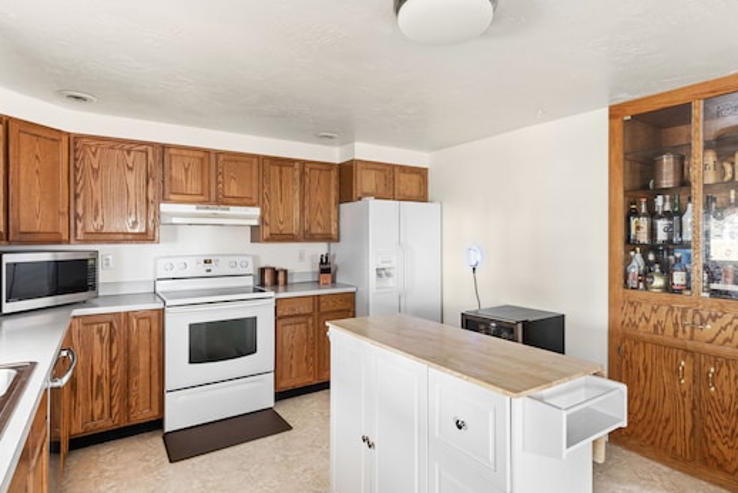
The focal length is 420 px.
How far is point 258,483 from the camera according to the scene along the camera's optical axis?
2518mm

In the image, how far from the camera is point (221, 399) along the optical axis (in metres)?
3.33

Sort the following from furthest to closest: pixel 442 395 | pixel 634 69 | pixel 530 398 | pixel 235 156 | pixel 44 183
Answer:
1. pixel 235 156
2. pixel 44 183
3. pixel 634 69
4. pixel 442 395
5. pixel 530 398

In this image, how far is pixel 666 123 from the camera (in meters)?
2.60

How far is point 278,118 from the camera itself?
10.9ft

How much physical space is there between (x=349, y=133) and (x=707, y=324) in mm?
2931

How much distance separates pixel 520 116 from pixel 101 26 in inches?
104

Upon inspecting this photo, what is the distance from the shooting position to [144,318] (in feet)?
10.2

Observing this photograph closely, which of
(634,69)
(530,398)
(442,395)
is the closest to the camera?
(530,398)

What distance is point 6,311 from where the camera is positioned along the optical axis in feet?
8.54

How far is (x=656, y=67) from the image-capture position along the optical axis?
219cm

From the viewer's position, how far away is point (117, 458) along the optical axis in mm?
2846

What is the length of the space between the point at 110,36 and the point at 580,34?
217 centimetres

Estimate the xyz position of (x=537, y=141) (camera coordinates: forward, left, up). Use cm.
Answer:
(334, -138, 85)

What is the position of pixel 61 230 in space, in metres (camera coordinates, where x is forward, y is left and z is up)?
(2.94, 2.06, 0.11)

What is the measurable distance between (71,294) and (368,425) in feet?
7.74

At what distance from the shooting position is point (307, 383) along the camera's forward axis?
3804mm

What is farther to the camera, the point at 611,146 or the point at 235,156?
the point at 235,156

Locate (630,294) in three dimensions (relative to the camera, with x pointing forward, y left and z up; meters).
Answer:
(2.75, -1.76, -0.32)

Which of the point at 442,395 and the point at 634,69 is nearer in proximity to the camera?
the point at 442,395

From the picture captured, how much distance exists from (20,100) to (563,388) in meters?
3.67

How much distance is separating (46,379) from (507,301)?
3108mm
